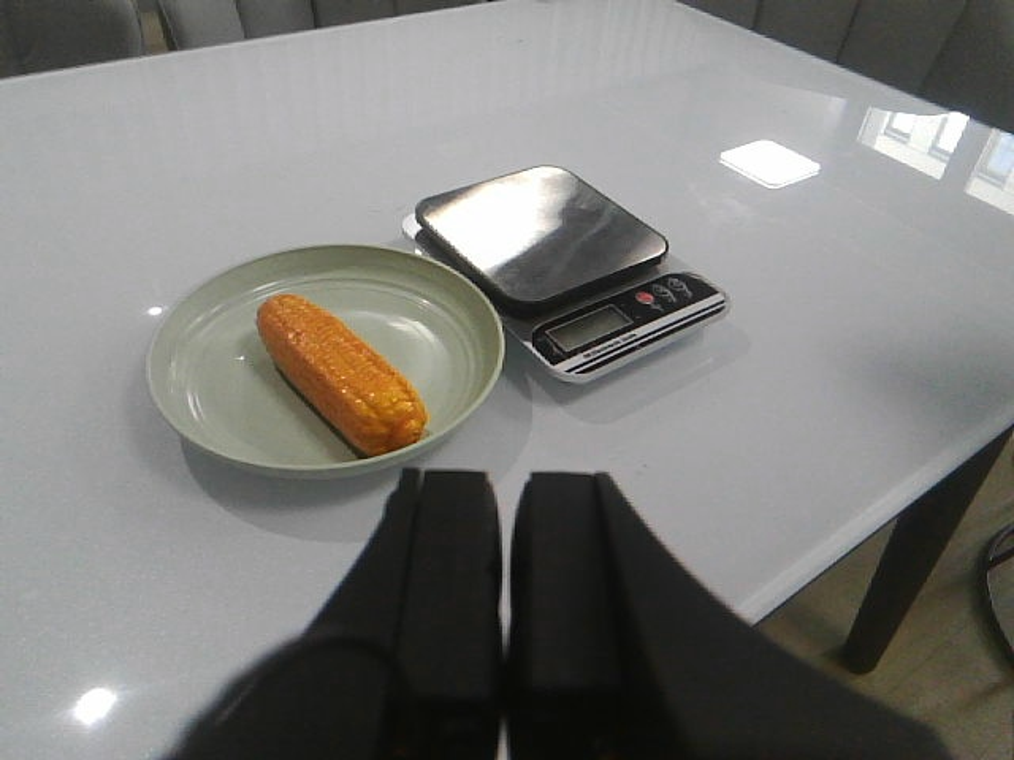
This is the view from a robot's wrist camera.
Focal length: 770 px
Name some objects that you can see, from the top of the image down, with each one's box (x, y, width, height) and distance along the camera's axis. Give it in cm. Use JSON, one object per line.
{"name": "digital kitchen scale", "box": [404, 166, 325, 217], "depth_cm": 49.1}
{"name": "green plate", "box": [147, 245, 357, 233], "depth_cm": 43.9}
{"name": "orange corn cob", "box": [257, 294, 171, 162], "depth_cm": 39.5}

